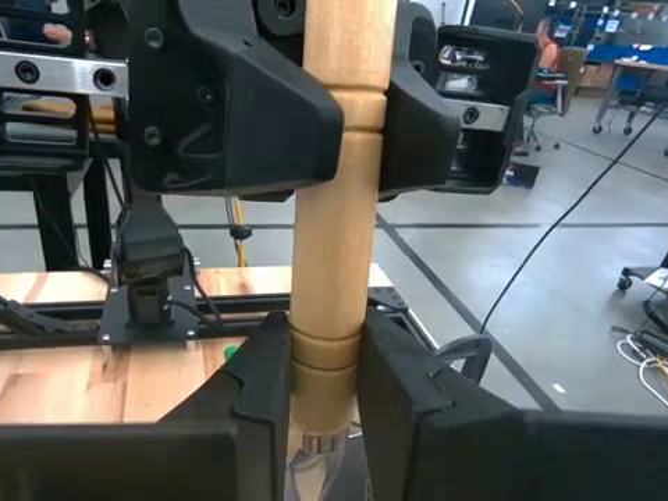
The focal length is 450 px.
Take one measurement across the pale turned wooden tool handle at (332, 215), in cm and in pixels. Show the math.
Physical size ≈ 1.6 cm
Edges: (296, 214), (374, 218)
Size in pixels = √((374 - 296)² + (218 - 214)²) = 78 px
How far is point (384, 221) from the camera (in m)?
3.195
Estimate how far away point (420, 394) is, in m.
0.066
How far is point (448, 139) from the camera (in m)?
0.082
